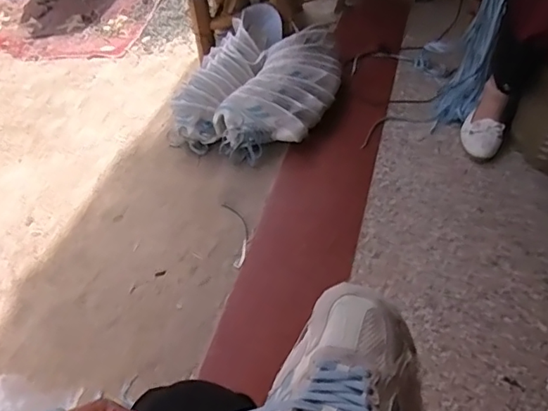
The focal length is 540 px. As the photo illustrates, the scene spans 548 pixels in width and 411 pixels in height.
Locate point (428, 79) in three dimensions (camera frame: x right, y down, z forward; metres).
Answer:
(0.425, -0.348, 1.498)

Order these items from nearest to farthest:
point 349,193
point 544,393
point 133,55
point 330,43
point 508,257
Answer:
point 544,393 < point 508,257 < point 349,193 < point 330,43 < point 133,55

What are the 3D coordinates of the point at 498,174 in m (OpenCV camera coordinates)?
(0.516, -0.070, 1.248)

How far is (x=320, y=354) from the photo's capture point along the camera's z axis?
46.4 centimetres

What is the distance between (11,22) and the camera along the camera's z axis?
2.040 meters

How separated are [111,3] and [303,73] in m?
1.062

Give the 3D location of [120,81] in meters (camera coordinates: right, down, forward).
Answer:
(-0.477, -0.386, 1.692)

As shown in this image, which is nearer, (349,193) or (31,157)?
(349,193)

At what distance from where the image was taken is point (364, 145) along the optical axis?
1.311 metres

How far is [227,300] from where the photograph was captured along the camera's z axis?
41.15 inches

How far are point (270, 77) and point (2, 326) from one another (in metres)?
0.809

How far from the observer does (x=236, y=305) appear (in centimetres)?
103.2

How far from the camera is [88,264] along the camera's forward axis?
1.178 meters

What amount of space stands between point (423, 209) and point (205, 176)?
51.0cm

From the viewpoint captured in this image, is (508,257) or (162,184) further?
(162,184)

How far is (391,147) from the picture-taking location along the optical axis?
1.307 metres

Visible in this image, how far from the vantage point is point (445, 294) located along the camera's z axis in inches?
40.63

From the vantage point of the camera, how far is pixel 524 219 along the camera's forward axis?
114.1 centimetres

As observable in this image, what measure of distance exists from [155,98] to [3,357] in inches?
32.25

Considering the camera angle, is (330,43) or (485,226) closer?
(485,226)

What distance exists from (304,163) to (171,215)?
0.331m

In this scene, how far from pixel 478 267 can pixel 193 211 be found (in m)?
0.617

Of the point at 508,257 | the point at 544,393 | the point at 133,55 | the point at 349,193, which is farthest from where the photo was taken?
the point at 133,55
